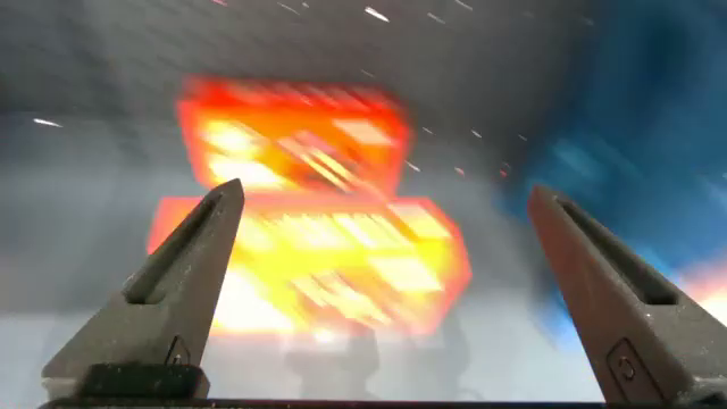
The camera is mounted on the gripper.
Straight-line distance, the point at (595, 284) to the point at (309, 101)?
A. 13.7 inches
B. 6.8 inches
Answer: A
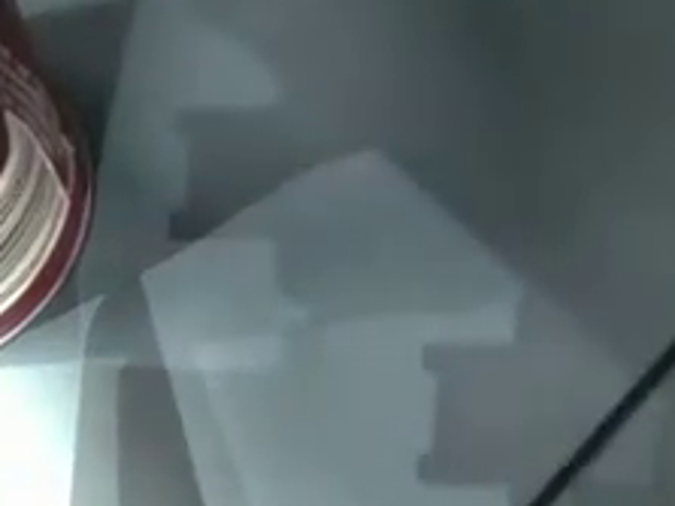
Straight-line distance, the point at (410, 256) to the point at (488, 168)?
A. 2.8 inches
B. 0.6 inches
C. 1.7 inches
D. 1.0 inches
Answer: D
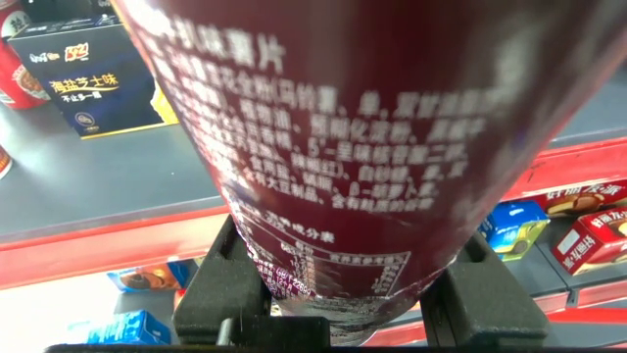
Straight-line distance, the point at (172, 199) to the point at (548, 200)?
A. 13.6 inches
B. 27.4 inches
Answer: B
